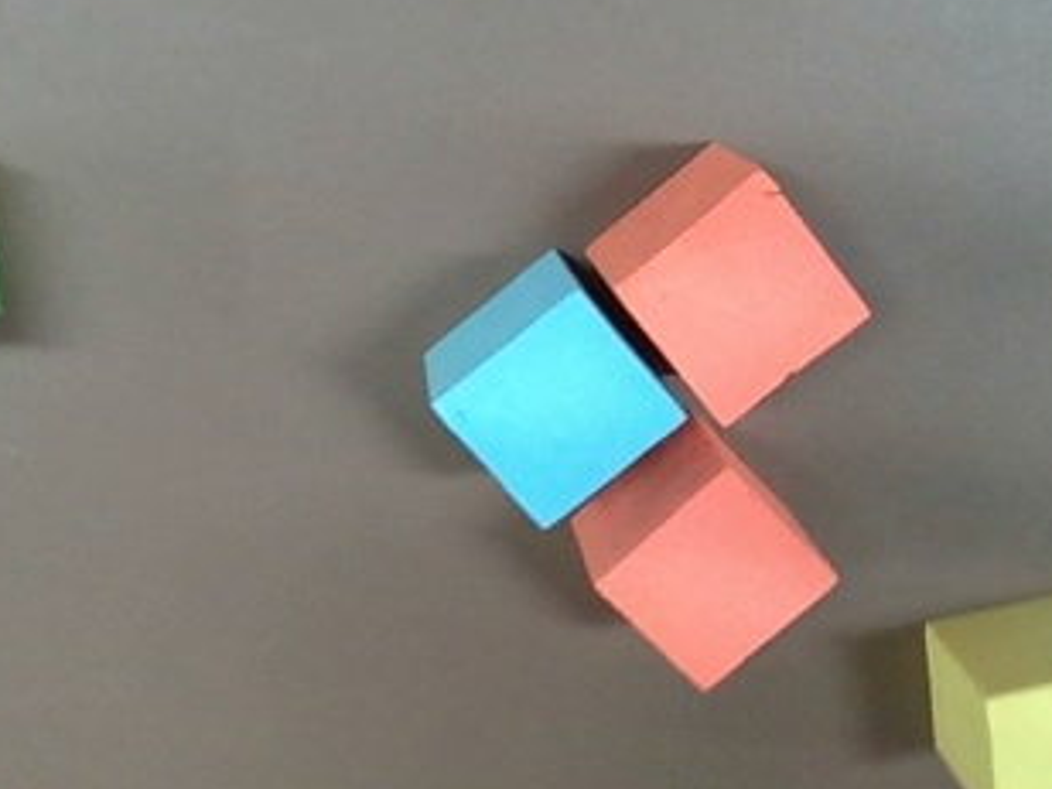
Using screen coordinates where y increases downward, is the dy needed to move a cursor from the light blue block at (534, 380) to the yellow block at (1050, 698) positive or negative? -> Positive.
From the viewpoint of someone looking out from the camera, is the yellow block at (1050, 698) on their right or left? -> Right.
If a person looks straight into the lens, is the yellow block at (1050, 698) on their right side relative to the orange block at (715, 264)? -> No.
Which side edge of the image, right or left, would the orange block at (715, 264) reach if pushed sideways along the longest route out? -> Left.
